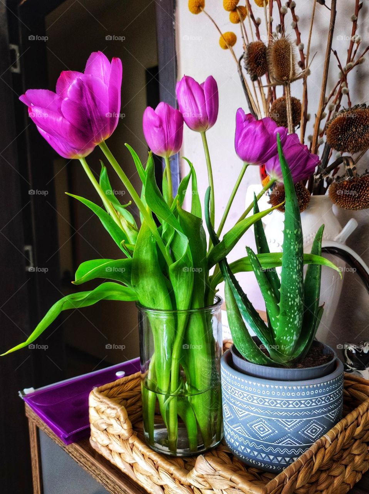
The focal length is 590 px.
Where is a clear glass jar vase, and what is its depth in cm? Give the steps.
Pixel: (181, 378)
Opposite edges: (180, 311), (183, 455)
Size in the image = sqrt((183 - 180)^2 + (455 - 311)^2) = 144 px
True size: about 18.0 cm
Distance = focal length * true size / size in the image = 590 * 18.0 / 144 = 73.8 cm
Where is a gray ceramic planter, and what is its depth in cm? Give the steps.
Pixel: (277, 414)
Opposite edges: (224, 423), (341, 404)
Size in the image = sqrt((341 - 224)^2 + (423 - 404)^2) = 119 px
True size: about 13.4 cm
Distance = focal length * true size / size in the image = 590 * 13.4 / 119 = 66.4 cm
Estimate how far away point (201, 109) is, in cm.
73.6
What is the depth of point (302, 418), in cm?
66.2
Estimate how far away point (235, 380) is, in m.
0.69
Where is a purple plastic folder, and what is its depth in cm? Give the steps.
Pixel: (73, 400)
Opposite edges: (43, 420), (138, 357)
Size in the image = sqrt((138 - 43)^2 + (420 - 357)^2) = 114 px
True size: about 17.8 cm
Distance = focal length * true size / size in the image = 590 * 17.8 / 114 = 92.1 cm
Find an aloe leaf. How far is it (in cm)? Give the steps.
Pixel: (291, 266)
Opposite edges: (277, 134), (291, 354)
Size in the image = sqrt((291 - 277)^2 + (354 - 134)^2) = 220 px
True size: about 24.0 cm
Distance = focal length * true size / size in the image = 590 * 24.0 / 220 = 64.4 cm
